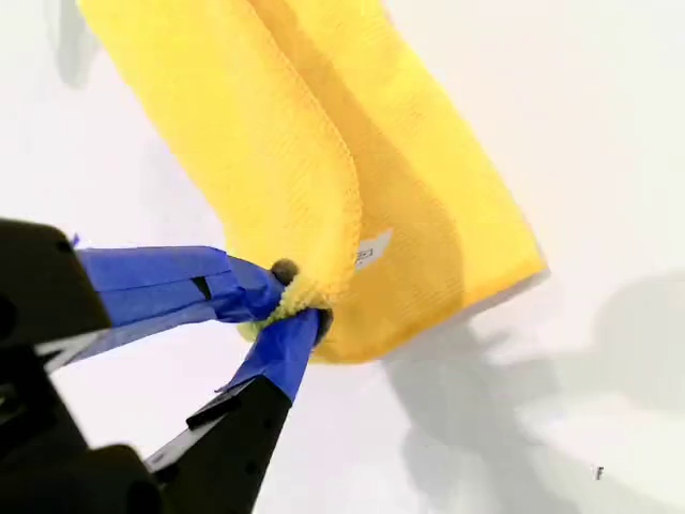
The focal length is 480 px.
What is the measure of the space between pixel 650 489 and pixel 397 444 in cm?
9.2

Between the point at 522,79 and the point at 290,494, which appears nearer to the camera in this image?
the point at 522,79

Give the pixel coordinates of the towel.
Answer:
(322, 140)

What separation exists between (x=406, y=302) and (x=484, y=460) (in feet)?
0.232

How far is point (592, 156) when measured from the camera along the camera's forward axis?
6.32 inches

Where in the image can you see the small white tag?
(371, 252)

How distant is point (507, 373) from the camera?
181 mm

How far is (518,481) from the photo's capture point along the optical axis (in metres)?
0.183

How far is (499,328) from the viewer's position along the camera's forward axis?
0.180 metres

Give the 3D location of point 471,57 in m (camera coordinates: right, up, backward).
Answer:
(0.045, 0.071, -0.174)

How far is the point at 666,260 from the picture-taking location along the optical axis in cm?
15.3

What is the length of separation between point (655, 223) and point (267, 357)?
12.8 centimetres

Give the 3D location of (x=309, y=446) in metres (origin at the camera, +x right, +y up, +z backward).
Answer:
(-0.017, -0.088, -0.226)

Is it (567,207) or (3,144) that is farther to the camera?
(3,144)

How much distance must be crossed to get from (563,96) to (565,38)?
0.019 m

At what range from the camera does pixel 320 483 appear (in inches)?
8.92

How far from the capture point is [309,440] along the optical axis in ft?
0.738

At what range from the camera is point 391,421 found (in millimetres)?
206

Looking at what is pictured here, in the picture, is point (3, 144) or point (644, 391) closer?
point (644, 391)
